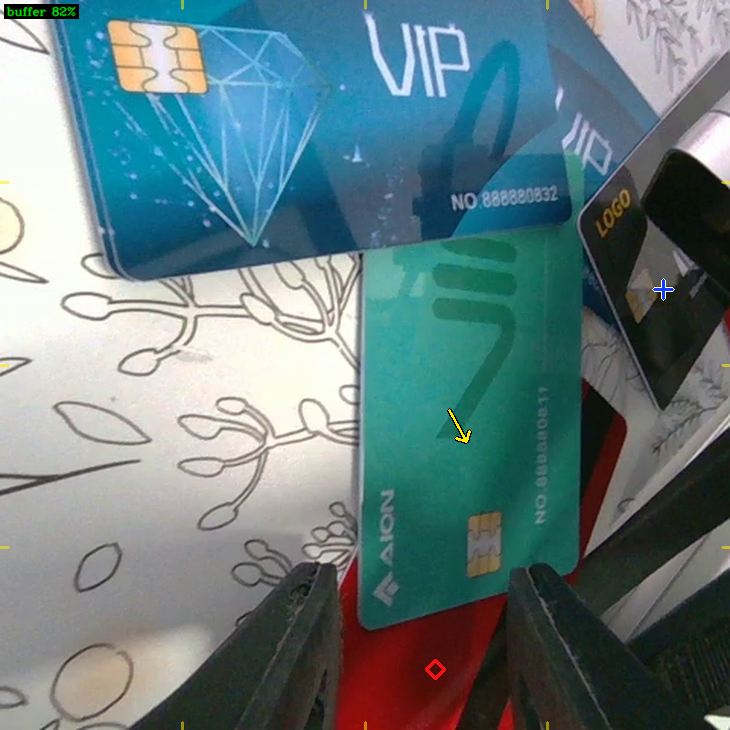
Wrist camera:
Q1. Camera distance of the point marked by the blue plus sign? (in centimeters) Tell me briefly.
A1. 15.5 centimeters from the camera.

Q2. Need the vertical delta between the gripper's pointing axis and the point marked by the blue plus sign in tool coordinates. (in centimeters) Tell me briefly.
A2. 2.2 centimeters up in the wrist view.

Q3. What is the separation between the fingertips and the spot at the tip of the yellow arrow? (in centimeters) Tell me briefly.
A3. 3.0 centimeters away.

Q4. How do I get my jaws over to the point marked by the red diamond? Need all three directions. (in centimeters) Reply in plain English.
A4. 0.2 centimeters to the right, 2.3 centimeters down and 0.7 centimeters forward, gripper frame.

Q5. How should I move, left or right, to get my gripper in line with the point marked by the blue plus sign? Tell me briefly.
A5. Confirmed: right.

